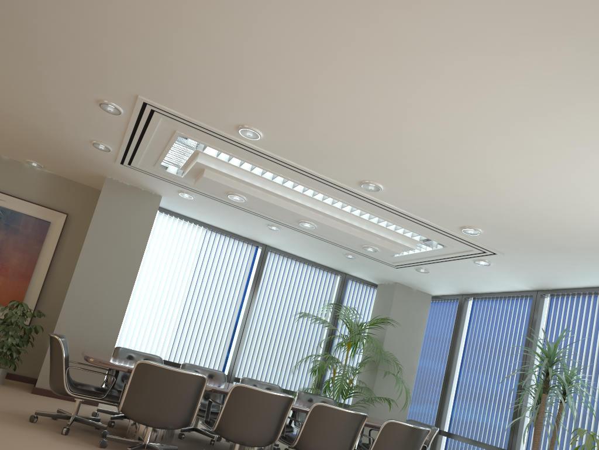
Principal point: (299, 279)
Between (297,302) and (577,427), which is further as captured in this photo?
(297,302)

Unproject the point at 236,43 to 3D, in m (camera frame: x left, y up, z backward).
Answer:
(0.42, 1.56, -3.41)

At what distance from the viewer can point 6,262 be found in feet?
24.2

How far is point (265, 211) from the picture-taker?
6.30 meters

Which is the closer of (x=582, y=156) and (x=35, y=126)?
(x=582, y=156)

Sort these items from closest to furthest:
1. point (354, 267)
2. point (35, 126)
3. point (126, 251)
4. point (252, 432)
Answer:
1. point (252, 432)
2. point (35, 126)
3. point (126, 251)
4. point (354, 267)

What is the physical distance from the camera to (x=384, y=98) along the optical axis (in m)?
3.61

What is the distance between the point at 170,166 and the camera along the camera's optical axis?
6.31m

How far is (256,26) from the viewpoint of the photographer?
10.5 ft

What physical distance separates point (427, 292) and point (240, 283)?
3364 millimetres

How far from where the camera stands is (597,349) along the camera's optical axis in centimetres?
639

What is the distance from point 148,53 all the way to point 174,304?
4.95m

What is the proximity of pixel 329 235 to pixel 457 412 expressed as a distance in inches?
150

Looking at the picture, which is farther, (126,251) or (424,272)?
(424,272)

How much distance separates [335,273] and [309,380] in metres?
1.96

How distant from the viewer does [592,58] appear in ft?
9.05

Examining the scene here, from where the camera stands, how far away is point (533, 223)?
5.08 m

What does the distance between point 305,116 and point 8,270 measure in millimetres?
5427

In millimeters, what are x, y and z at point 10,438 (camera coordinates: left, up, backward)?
(2329, -1278, -4162)

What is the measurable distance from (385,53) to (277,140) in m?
1.72

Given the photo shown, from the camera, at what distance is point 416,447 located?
5.53 metres

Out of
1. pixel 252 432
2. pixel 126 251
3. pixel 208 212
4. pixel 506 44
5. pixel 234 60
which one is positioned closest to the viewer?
pixel 506 44

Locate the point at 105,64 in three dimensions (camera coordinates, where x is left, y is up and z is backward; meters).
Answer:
(1.55, 1.72, -4.12)
